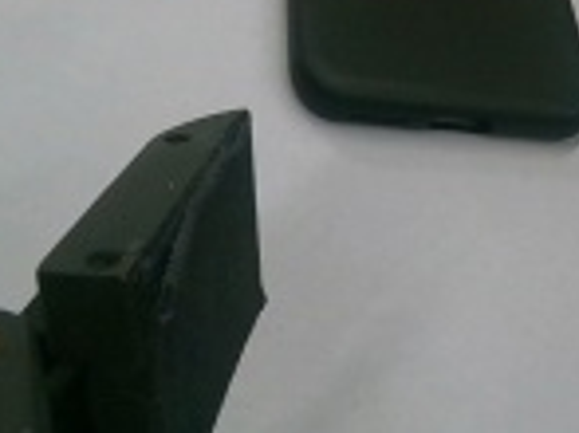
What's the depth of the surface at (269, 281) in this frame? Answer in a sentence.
From the viewpoint of this photo, the surface at (269, 281) is 6.9 in away.
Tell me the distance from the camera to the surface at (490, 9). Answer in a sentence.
In this image, the depth of the surface at (490, 9) is roughly 8.4 in.
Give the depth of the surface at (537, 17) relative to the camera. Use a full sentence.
The camera's distance to the surface at (537, 17) comes out to 8.4 in.
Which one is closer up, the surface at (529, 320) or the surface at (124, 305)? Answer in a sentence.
Between the surface at (529, 320) and the surface at (124, 305), the one that comes first in depth is the surface at (124, 305).
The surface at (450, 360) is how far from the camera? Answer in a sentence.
Along the camera's viewing axis, the surface at (450, 360) is 6.8 in out.
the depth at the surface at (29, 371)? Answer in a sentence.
From the viewpoint of this photo, the surface at (29, 371) is 2.8 in away.
